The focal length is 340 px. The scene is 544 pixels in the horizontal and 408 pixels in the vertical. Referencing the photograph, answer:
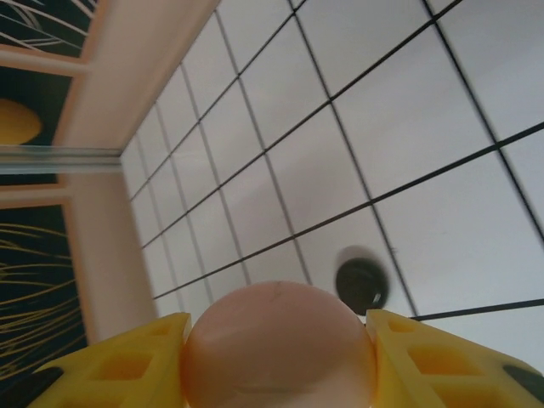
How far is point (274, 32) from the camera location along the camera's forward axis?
1.138ft

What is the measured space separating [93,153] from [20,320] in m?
0.343

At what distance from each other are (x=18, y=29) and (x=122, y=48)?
0.392ft

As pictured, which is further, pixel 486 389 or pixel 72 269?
pixel 72 269

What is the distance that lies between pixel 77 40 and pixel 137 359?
0.504 m

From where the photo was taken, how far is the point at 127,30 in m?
0.449

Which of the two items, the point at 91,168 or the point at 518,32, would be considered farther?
the point at 91,168

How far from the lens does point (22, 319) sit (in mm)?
564

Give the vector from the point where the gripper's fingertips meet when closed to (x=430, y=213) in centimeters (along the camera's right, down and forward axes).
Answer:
(11.7, -3.0, 15.7)

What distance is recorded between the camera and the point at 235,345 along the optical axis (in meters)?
0.077

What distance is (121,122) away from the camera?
0.650 m

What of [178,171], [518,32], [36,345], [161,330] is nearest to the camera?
[161,330]

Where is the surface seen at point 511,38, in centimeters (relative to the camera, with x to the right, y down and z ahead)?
(14.7, -10.4, 20.4)

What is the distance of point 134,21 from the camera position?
0.439 metres

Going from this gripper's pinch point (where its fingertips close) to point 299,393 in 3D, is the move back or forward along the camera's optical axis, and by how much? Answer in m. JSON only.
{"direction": "back", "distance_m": 0.020}

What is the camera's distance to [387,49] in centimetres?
26.2

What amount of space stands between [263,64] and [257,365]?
1.134 feet

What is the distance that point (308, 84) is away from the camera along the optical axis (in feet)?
1.052

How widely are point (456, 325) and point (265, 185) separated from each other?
226 mm

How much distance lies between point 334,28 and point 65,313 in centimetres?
63.4

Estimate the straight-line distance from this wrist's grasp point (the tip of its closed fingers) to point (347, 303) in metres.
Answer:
0.215

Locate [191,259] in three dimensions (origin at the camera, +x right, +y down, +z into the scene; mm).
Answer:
(-124, 81, 519)

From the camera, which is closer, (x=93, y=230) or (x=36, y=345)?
(x=36, y=345)

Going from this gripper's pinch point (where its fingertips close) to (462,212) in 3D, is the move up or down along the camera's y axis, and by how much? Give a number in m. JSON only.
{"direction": "up", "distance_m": 0.031}

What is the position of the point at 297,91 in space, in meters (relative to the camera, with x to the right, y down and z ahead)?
(0.026, -0.115, 0.332)

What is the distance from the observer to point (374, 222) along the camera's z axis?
0.285 metres

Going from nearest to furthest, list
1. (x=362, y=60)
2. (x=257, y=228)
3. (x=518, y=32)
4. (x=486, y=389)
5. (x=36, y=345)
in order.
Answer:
(x=486, y=389) → (x=518, y=32) → (x=362, y=60) → (x=257, y=228) → (x=36, y=345)
